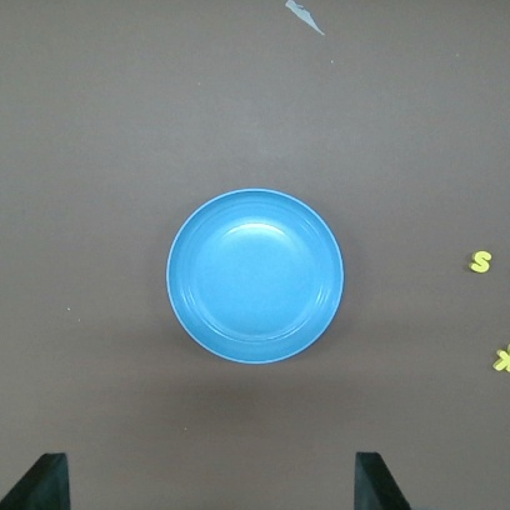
What's the left-right separation from the fingertips to the blue plate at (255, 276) in millimetres?
23 right
Vertically, in the gripper's view, how far is the blue plate from the jaws' center line in millimetres?
31 up
How much approach distance remains between the fingertips and the blue plate in millimetres? Number only.
403
